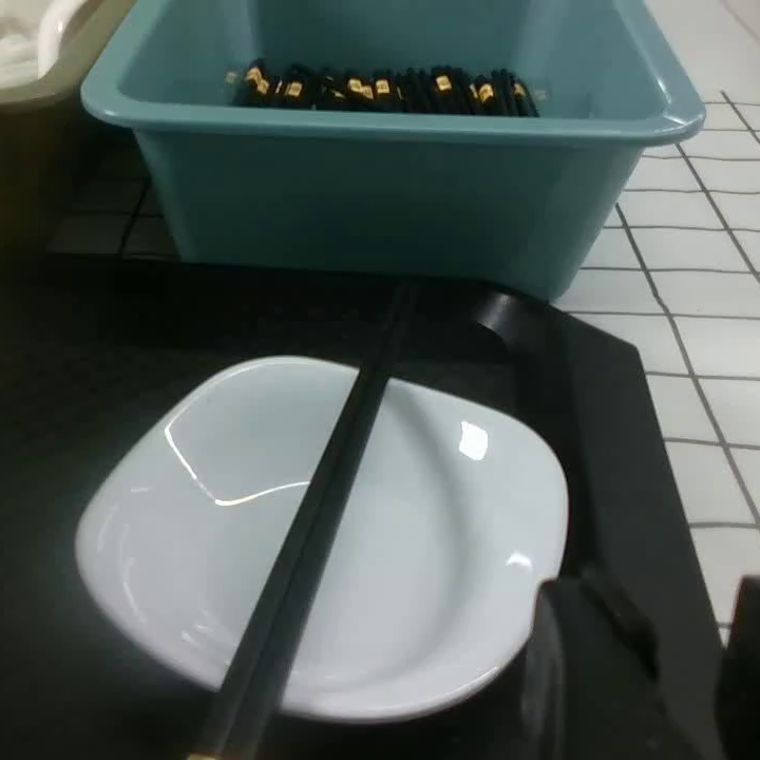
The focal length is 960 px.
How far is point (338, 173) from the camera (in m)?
0.366
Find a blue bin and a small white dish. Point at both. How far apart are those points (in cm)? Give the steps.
Blue bin: pixel (453, 196), depth ≈ 37.3 cm
Small white dish: pixel (448, 547), depth ≈ 29.6 cm
Difference in the image plane ≈ 12.5 cm
Depth difference = 37.3 - 29.6 = 7.7 cm
Distance = √(difference in the image plane² + depth difference²) = √(12.5² + 7.7²) = 14.7 cm
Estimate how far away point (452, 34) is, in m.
0.598
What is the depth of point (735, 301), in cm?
42.9
